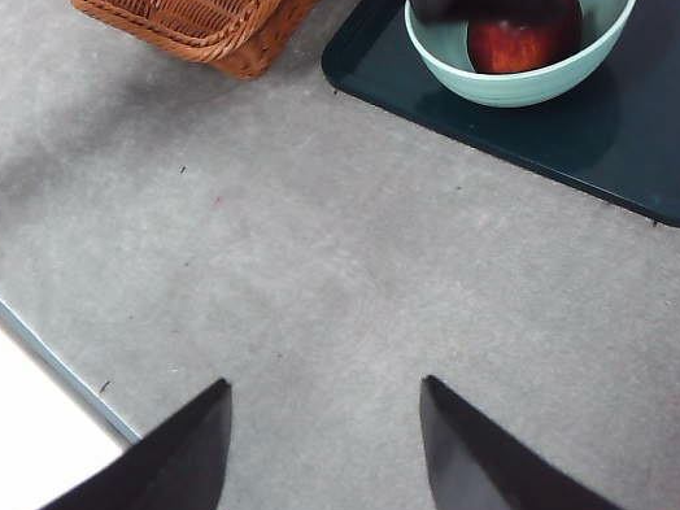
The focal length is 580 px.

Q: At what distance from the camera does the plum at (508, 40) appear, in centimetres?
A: Around 31.8cm.
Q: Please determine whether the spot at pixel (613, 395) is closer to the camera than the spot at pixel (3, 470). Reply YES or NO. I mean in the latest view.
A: YES.
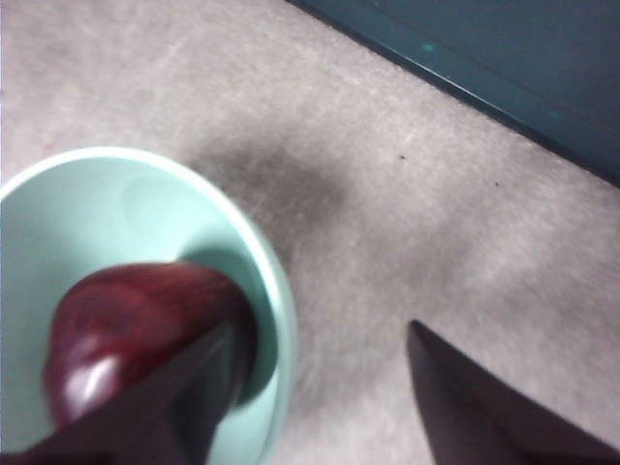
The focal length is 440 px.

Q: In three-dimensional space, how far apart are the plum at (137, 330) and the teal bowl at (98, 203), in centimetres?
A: Around 5.9cm.
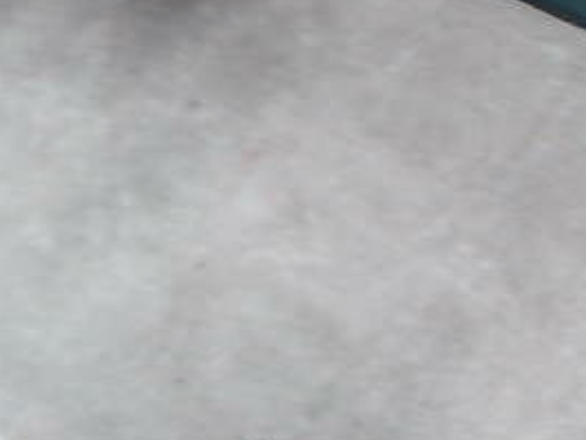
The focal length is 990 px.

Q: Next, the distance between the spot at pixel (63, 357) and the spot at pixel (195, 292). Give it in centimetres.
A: Around 5.9cm.
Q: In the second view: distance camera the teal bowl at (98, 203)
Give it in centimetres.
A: Around 15.4cm.
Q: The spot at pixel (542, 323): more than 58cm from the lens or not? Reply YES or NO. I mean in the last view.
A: NO.
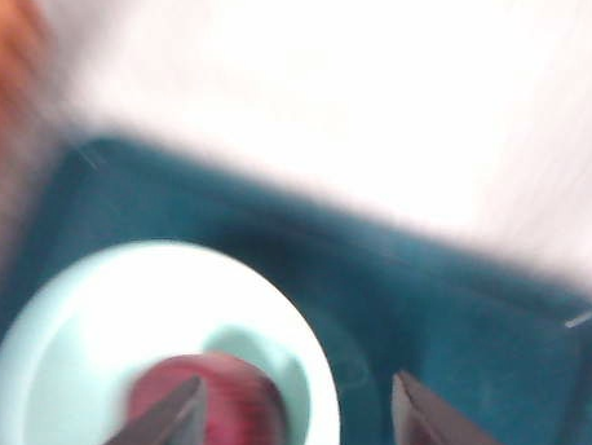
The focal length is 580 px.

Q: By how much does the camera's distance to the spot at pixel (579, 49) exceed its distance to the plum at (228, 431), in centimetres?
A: Around 5.0cm.
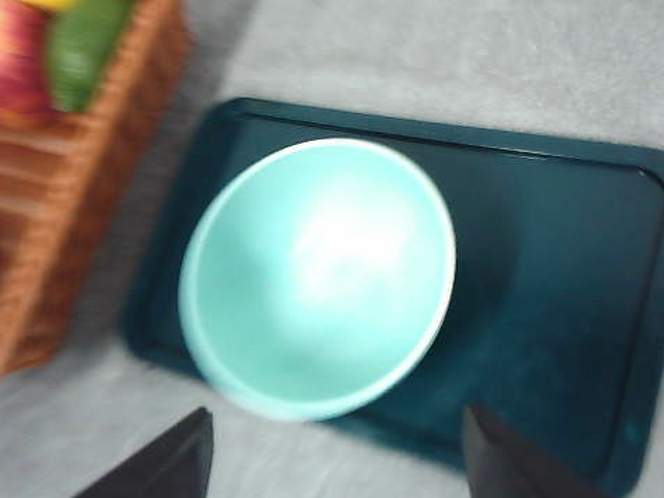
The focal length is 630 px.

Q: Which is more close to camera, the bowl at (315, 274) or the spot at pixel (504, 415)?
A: The spot at pixel (504, 415).
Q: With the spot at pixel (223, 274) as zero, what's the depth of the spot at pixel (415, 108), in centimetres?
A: Around 4.7cm.
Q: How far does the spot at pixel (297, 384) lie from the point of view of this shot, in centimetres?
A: Around 26.9cm.
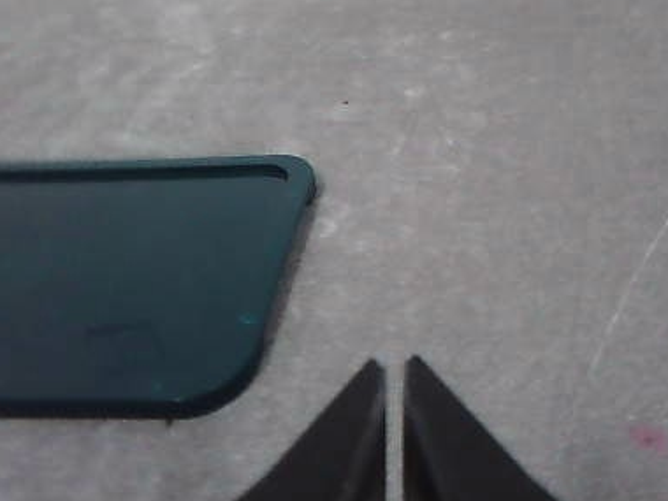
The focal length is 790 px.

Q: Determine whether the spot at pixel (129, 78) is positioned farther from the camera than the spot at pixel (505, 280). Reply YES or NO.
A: YES.
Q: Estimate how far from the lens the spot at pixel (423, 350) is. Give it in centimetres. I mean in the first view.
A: Around 31.3cm.
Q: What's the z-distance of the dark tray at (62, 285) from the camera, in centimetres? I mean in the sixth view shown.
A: Around 34.7cm.
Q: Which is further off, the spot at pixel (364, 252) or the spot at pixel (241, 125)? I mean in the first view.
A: The spot at pixel (241, 125).
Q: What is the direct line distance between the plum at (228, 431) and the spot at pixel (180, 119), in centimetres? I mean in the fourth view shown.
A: Around 15.0cm.
